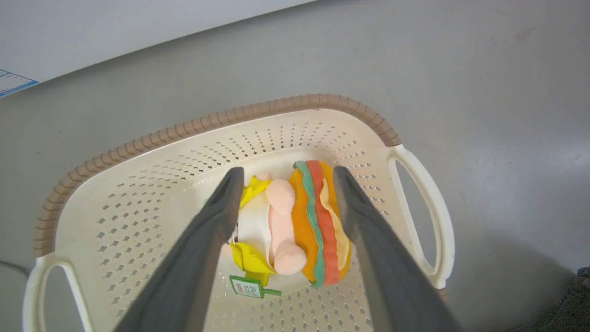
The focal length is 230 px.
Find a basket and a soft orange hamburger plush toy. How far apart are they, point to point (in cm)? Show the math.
Basket: at (123, 203), depth ~ 23.4 cm
Soft orange hamburger plush toy: at (322, 240), depth ~ 23.1 cm
Offset across the image ~ 21.2 cm
Depth offset = 23.4 - 23.1 = 0.3 cm
Straight-line distance = sqrt(offset across the image**2 + depth offset**2) = sqrt(21.2**2 + 0.3**2) = 21.2 cm
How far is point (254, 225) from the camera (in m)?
0.250
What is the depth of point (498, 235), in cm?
33.3
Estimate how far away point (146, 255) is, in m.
0.264
